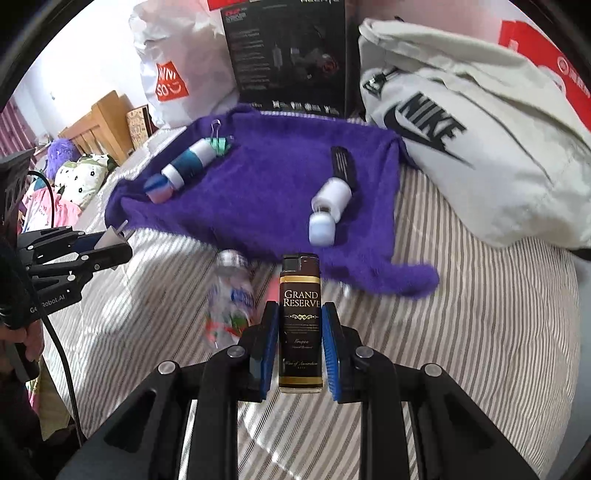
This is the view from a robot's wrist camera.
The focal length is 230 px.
[INFO] estimated 3D distance, the white roll at (332, 197) to the dark brown lighter at (299, 325): 0.127 meters.
[INFO] farther one between the dark brown lighter at (299, 325) and the small pale blue cap at (321, 228): The small pale blue cap.
[INFO] distance between the spot at (389, 126) and the spot at (284, 276): 0.252 meters.
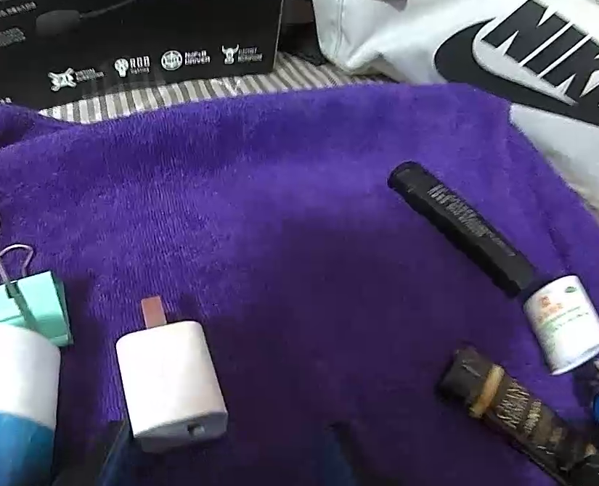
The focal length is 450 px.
[INFO] estimated 3D distance, the black stick at (461, 226) to the white USB charger at (170, 386): 0.142 meters.
[INFO] farther one between the small white bottle at (566, 324) and the black stick at (461, 226): The black stick.
[INFO] distance between the small white bottle at (566, 324) and the spot at (168, 48): 0.239 meters.
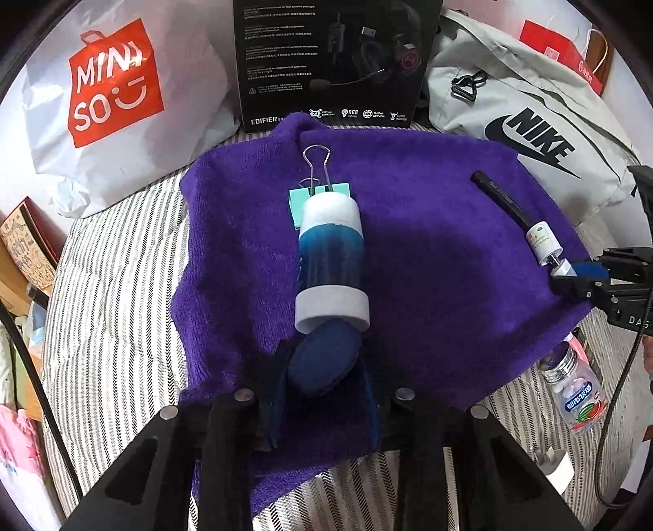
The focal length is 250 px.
[INFO] estimated 3D distance, the purple towel at (429, 253) to the small blue jar at (325, 358): 0.112 meters.
[INFO] farther one between the purple towel at (429, 253) and the spot at (486, 357): The purple towel at (429, 253).
[INFO] distance between the spot at (151, 387) and the spot at (178, 235): 0.113 meters.
